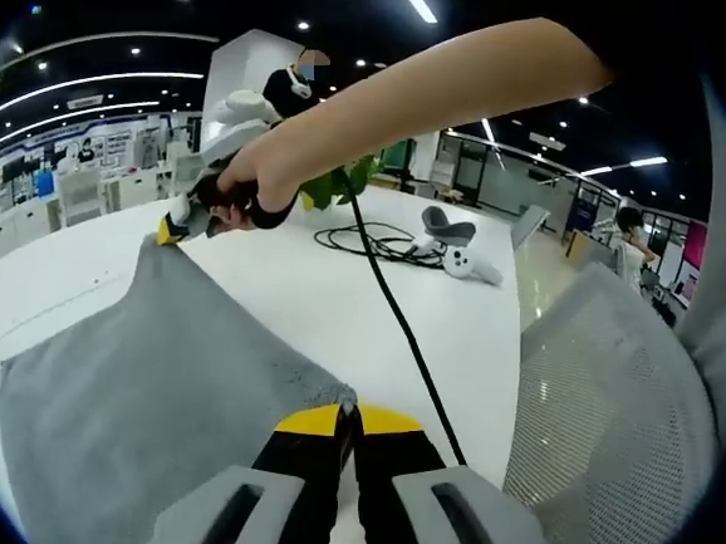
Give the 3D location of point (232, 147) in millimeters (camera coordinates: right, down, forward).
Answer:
(-117, -115, 203)

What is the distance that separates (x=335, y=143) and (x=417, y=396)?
0.23m

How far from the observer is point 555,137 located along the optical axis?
404.6 centimetres

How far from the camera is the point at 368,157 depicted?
0.65m

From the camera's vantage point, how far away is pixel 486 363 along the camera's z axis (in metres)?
0.29

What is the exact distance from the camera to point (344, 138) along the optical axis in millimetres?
158

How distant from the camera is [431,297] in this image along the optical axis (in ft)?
1.42

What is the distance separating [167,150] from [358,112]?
346.6 centimetres

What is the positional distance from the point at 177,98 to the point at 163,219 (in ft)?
21.41

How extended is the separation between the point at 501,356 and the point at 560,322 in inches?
4.16

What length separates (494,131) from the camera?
15.908 ft

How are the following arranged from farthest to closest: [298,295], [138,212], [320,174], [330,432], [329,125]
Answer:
[138,212], [298,295], [320,174], [329,125], [330,432]

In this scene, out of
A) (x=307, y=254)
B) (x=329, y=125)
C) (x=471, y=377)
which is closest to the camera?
(x=329, y=125)

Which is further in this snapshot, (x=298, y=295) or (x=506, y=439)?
(x=298, y=295)

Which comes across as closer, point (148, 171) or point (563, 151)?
point (148, 171)

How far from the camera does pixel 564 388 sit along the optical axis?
212 mm

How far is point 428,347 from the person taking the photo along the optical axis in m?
0.31

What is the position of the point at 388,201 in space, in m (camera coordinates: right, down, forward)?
(0.123, -0.338, 1.248)

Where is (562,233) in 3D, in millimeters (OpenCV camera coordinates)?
(4624, -966, 4875)

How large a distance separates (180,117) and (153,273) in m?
6.40

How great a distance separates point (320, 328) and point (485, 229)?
1035 mm

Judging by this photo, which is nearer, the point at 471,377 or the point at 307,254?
the point at 471,377

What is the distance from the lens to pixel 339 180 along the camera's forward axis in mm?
584
